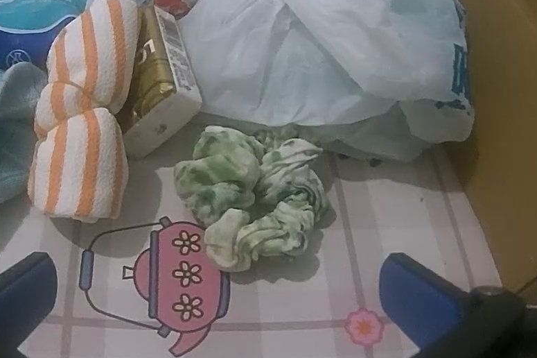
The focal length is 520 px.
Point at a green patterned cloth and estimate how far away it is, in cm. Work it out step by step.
Position in the image: (257, 198)
Edges: (185, 204), (322, 185)
Size in pixels = √((322 − 185)² + (204 − 185)²) = 138 px
True size ≈ 7.6 cm
Depth = focal length × true size ÷ size in pixels = 520 × 7.6 ÷ 138 = 28.6 cm
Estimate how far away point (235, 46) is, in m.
0.29
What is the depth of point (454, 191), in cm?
31.8
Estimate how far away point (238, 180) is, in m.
0.26
